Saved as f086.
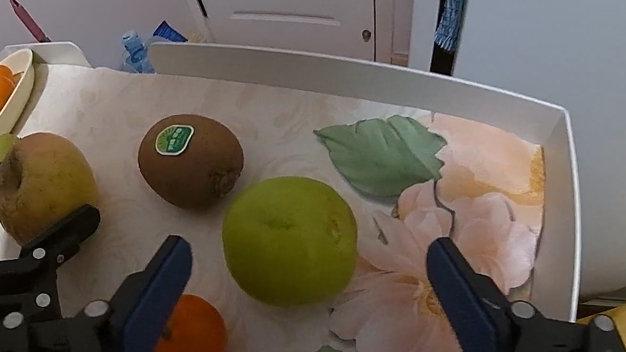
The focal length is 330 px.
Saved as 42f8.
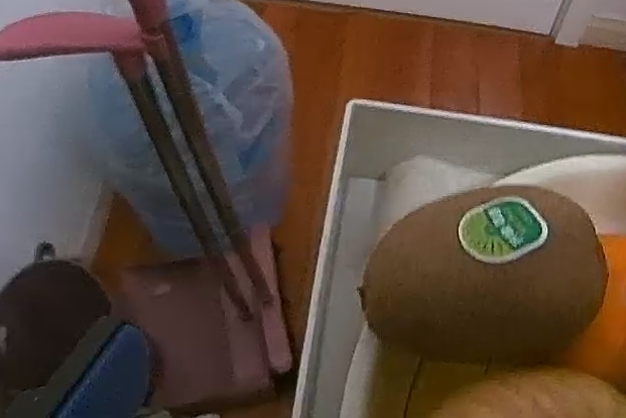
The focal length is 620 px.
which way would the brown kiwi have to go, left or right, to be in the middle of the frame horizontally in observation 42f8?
left
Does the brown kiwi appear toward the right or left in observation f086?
left
